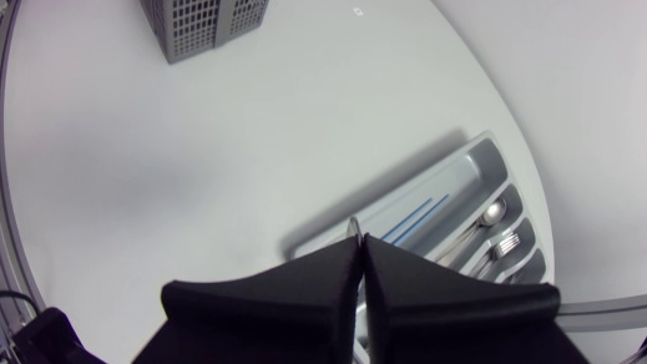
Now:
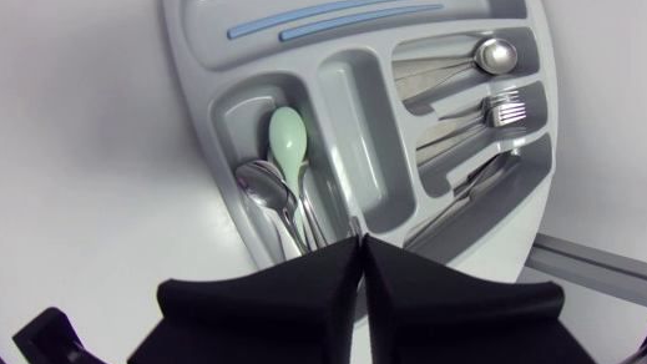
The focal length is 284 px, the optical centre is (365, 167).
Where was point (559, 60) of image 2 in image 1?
[541, 166]
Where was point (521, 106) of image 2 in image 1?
[515, 236]
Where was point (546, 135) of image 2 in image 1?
[537, 250]
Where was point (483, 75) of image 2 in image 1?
[484, 230]
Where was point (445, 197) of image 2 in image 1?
hidden
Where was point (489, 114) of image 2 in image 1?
[493, 252]
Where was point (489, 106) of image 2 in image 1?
[492, 248]
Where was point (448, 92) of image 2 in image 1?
[467, 258]
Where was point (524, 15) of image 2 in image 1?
[506, 176]
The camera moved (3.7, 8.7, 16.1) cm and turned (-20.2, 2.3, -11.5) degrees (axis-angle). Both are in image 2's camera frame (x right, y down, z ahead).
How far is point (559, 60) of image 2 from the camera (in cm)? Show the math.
In image 1: (541, 166)
Lens distortion: too large to triangulate
Depth ≈ 45.4 cm
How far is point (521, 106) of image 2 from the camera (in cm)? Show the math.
In image 1: (515, 236)
Lens distortion: too large to triangulate
Depth ≈ 31.2 cm
